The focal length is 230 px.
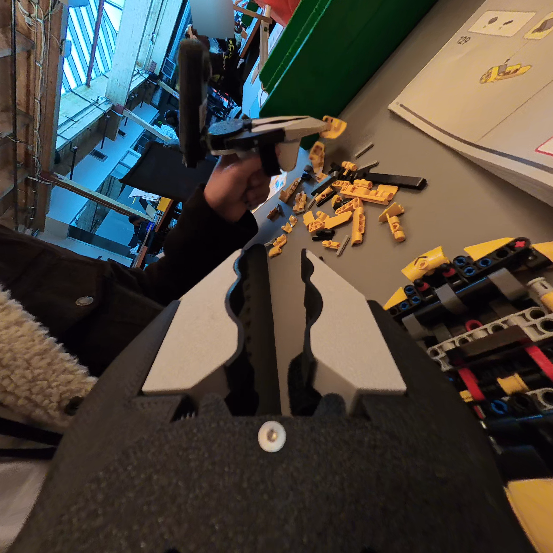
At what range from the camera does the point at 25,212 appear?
196.63 inches

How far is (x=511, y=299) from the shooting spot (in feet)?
0.372

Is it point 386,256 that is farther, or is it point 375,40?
point 375,40

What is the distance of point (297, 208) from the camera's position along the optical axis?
34.7 cm

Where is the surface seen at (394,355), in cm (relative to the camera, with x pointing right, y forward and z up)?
(3.6, 7.2, -2.4)

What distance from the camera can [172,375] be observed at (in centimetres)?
6.6

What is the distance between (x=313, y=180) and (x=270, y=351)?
25.6 cm

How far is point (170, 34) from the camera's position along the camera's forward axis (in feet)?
15.738

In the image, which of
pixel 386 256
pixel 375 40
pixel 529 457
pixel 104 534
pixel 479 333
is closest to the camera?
pixel 104 534

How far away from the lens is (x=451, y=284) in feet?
0.439

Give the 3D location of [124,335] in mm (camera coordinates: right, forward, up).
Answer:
(-192, 293, -75)

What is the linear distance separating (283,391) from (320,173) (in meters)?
0.286

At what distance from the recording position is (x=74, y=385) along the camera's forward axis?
0.220 meters

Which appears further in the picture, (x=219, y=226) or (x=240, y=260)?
(x=219, y=226)

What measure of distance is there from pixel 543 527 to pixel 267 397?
0.205m

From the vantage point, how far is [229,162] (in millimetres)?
322

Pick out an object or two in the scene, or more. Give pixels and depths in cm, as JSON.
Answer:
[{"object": "partly built car model", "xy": [479, 314], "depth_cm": 13.5}, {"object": "grey table", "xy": [449, 185], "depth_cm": 18.4}]

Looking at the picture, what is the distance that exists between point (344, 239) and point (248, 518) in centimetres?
23.7
